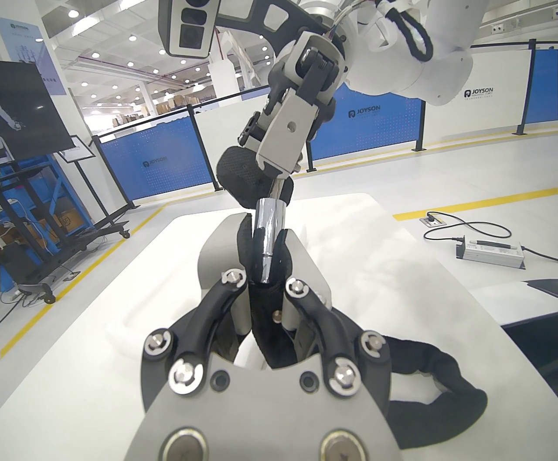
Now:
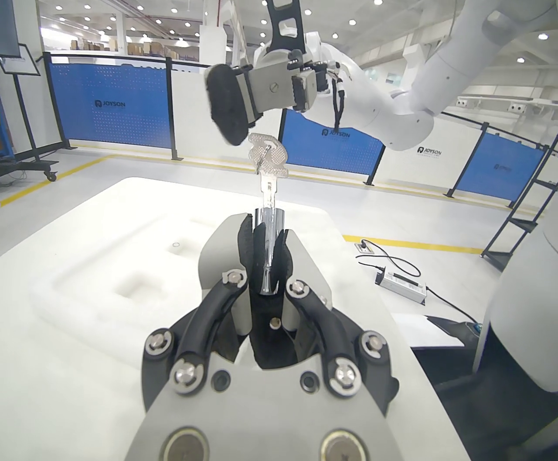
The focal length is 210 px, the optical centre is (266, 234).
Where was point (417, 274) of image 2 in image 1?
[507, 234]
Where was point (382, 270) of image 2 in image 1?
[462, 240]
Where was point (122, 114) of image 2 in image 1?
[166, 166]
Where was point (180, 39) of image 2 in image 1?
[196, 84]
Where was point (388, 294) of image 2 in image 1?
[474, 266]
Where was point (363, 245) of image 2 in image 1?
[431, 218]
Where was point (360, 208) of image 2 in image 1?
[416, 179]
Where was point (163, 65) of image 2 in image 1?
[187, 113]
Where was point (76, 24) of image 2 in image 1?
[111, 105]
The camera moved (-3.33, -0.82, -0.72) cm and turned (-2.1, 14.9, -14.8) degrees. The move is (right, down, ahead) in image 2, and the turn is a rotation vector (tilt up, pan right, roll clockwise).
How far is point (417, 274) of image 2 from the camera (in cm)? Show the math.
Same point in image 1: (507, 234)
Lens distortion: too large to triangulate
Depth: about 147.6 cm
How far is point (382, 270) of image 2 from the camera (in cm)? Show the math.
Same point in image 1: (462, 240)
Lens distortion: too large to triangulate
Depth: about 136.9 cm
